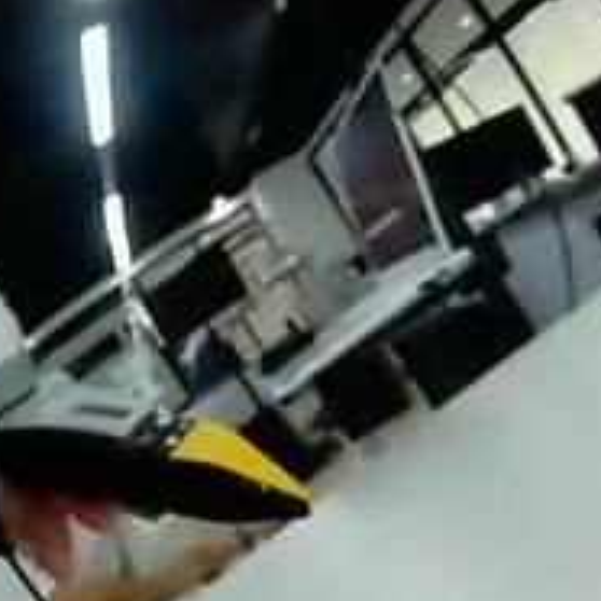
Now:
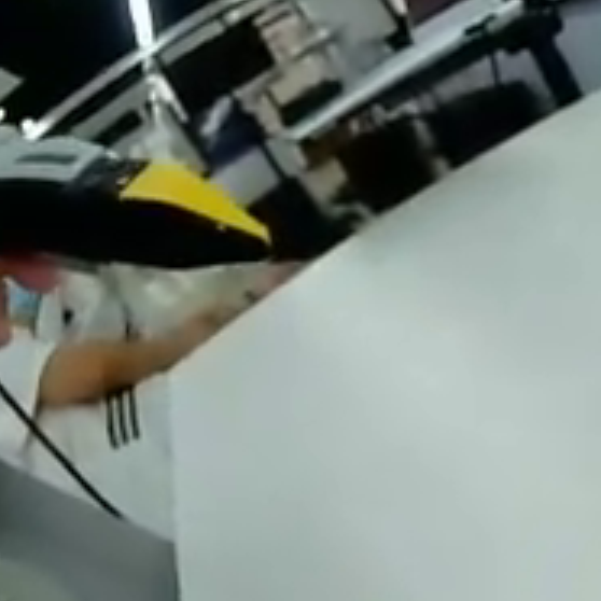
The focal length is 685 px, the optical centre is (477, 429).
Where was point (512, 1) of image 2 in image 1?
[461, 252]
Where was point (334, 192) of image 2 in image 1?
[311, 419]
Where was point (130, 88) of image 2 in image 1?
[110, 311]
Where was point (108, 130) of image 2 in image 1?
[89, 352]
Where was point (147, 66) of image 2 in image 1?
[125, 290]
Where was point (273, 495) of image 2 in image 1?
out of view
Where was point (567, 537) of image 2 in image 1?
out of view
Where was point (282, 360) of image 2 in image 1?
out of view
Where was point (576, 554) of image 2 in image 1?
out of view
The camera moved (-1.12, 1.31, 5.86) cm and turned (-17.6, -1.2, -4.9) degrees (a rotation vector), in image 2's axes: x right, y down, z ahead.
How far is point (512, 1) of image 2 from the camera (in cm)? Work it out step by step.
Same point in image 1: (461, 252)
Lens distortion: too large to triangulate
Estimated depth ≈ 56.7 cm
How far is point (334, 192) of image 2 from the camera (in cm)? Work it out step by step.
Same point in image 1: (311, 419)
Lens distortion: too large to triangulate
Estimated depth ≈ 337.9 cm
